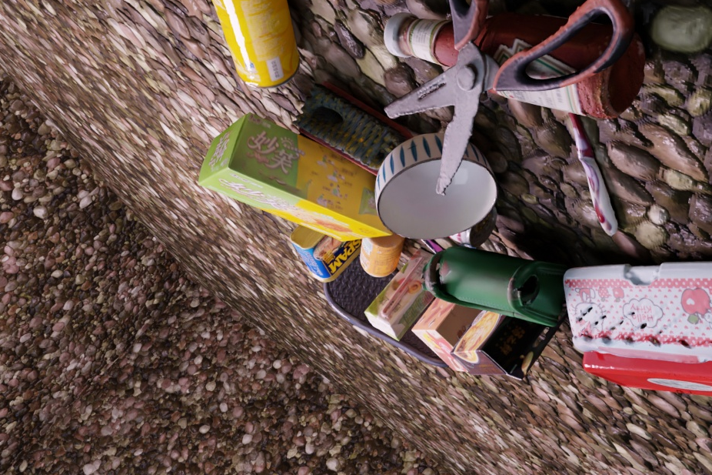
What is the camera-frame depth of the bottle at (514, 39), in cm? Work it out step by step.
Edge pixels: (384, 25), (643, 80)
Actual size parallel to the image plane ≈ 18.5 cm
Apparent size = √((643 − 384)² + (80 − 25)²) = 265 px
Focal length ≈ 710 px
Depth = focal length × actual size ÷ apparent size = 710 × 18.5 ÷ 265 = 49.6 cm
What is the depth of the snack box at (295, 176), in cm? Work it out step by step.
Edge pixels: (204, 156), (391, 232)
Actual size parallel to the image plane ≈ 24.3 cm
Apparent size = √((391 − 204)² + (232 − 156)²) = 202 px
Depth = focal length × actual size ÷ apparent size = 710 × 24.3 ÷ 202 = 85.4 cm
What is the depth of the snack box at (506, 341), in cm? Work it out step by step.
Edge pixels: (452, 353), (560, 322)
Actual size parallel to the image plane ≈ 13.1 cm
Apparent size = √((560 − 452)² + (353 − 322)²) = 112 px
Depth = focal length × actual size ÷ apparent size = 710 × 13.1 ÷ 112 = 83.0 cm
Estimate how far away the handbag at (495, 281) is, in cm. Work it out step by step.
Edge pixels: (425, 268), (565, 300)
Actual size parallel to the image plane ≈ 14.9 cm
Apparent size = √((565 − 425)² + (300 − 268)²) = 144 px
Depth = focal length × actual size ÷ apparent size = 710 × 14.9 ÷ 144 = 73.5 cm
